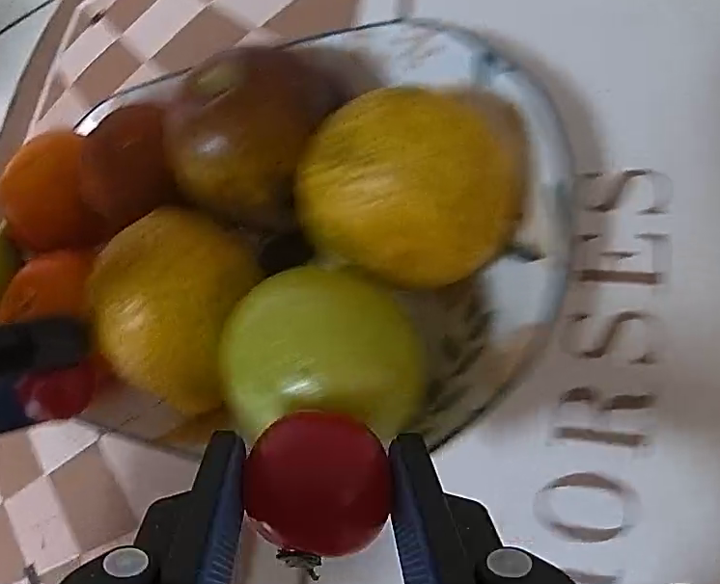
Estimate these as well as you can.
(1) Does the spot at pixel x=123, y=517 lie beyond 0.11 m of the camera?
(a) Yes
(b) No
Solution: a
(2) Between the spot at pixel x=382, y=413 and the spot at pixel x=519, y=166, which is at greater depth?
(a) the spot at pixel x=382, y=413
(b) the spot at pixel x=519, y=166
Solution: b
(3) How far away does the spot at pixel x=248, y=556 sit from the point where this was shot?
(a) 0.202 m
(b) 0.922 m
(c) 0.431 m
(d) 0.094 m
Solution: a
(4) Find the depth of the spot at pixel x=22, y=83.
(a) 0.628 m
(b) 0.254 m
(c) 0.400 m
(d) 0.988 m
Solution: c
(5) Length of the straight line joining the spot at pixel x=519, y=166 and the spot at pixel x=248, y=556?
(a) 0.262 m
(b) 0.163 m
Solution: b
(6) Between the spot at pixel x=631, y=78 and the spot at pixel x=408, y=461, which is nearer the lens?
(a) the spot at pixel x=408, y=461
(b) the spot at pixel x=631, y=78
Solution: a
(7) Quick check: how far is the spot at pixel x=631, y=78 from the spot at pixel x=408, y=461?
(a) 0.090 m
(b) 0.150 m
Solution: b
